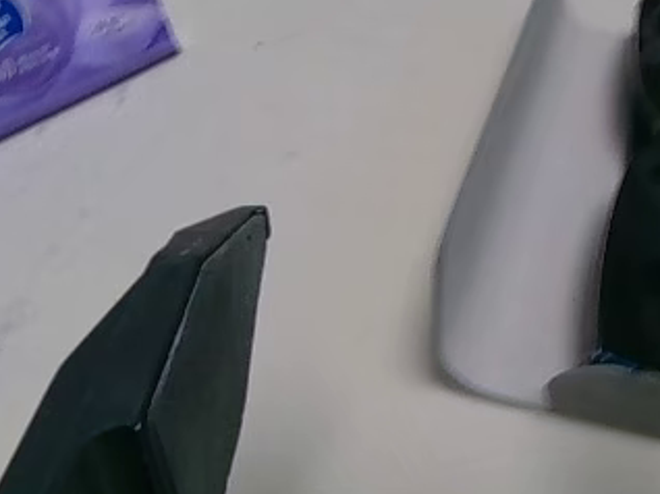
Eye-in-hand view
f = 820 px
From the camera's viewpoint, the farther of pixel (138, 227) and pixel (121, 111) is pixel (121, 111).
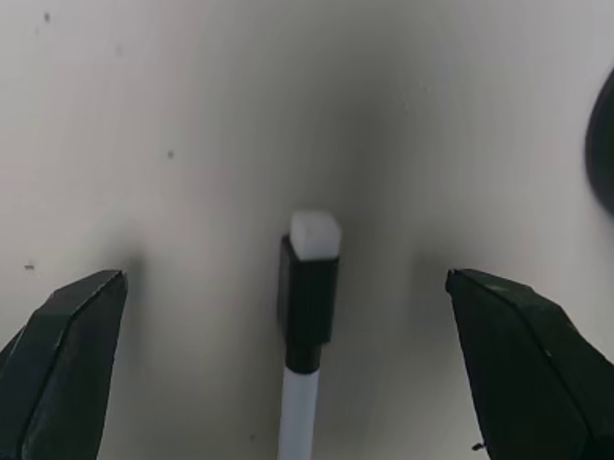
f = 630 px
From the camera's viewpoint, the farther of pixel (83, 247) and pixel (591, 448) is pixel (83, 247).
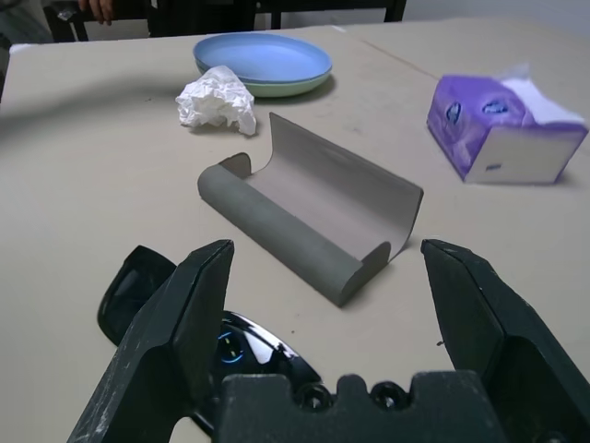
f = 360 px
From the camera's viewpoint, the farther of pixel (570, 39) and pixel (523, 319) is pixel (570, 39).
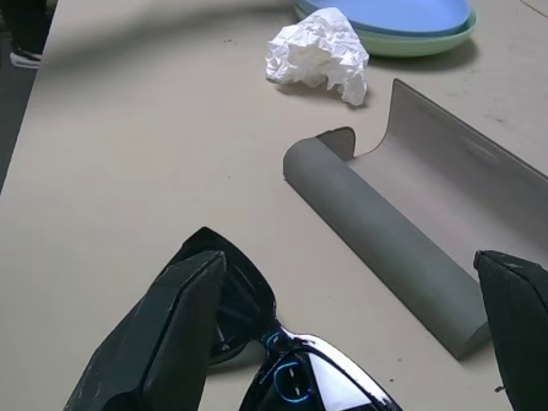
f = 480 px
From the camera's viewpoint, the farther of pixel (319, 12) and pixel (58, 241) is pixel (319, 12).
